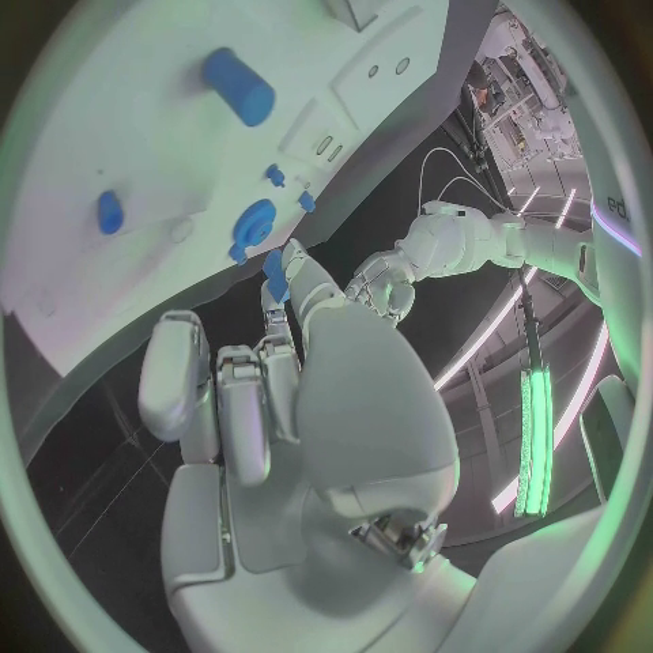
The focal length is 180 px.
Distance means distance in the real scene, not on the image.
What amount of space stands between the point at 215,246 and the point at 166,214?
103mm

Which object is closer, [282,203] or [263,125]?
[263,125]

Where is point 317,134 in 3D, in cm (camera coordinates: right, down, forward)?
(-0.3, -15.6, 14.8)

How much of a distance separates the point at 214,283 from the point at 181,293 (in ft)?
0.23

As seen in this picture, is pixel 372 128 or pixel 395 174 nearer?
pixel 372 128

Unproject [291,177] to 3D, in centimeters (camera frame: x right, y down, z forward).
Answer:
(-3.5, -14.7, 19.7)

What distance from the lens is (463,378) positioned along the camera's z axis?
2365 mm

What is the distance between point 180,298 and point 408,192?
771 millimetres

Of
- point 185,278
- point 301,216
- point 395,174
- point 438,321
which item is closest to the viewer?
point 185,278

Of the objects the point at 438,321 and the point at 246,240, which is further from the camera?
the point at 438,321

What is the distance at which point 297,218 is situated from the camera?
329 mm

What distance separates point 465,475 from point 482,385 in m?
1.09

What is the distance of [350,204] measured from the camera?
1.839 ft

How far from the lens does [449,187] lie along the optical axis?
53.8 centimetres

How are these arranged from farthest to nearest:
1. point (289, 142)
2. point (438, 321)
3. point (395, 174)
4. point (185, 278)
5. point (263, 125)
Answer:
1. point (438, 321)
2. point (395, 174)
3. point (185, 278)
4. point (289, 142)
5. point (263, 125)

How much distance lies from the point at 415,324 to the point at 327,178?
3.130ft

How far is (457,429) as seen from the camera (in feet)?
7.18

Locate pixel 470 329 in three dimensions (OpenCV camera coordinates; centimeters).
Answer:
(106.8, 2.2, 105.6)

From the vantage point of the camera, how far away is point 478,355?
2.26m

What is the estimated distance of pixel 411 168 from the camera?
543mm

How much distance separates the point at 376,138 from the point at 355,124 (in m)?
0.12

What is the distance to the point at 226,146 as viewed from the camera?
9.6 cm

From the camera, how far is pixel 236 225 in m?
0.19
